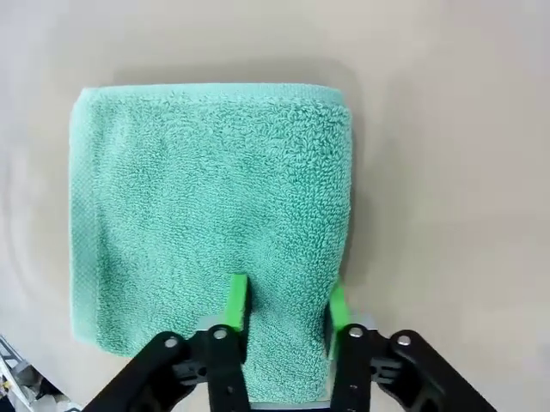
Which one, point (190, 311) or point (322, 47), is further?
point (190, 311)

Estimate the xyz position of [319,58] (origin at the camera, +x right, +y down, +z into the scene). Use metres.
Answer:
(0.019, -0.069, 0.127)

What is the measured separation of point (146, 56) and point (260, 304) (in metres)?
0.149

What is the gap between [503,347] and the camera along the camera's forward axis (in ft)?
0.441

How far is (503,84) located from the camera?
0.103m

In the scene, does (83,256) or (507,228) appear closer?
(507,228)

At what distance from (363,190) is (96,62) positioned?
0.184 m

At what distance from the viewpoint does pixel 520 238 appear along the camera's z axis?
0.388 ft

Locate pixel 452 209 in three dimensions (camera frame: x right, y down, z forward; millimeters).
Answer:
(80, -2, 127)

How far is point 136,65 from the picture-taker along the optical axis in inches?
6.17

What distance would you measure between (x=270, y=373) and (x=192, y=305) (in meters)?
0.055

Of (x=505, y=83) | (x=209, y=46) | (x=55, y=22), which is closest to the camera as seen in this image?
(x=505, y=83)

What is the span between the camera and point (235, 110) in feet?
0.401

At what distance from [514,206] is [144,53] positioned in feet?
0.692

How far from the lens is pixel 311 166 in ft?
0.386

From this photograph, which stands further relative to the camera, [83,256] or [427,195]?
[83,256]

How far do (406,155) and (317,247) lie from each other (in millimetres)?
57

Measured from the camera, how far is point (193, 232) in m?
0.145

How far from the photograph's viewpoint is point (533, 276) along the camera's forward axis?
120 mm

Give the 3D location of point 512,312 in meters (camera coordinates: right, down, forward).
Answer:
(0.128, 0.054, 0.128)

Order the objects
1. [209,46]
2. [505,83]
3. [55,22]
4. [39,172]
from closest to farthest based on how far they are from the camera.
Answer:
[505,83] < [209,46] < [55,22] < [39,172]

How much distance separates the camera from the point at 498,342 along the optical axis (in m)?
0.135

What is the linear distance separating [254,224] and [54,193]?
0.196 m
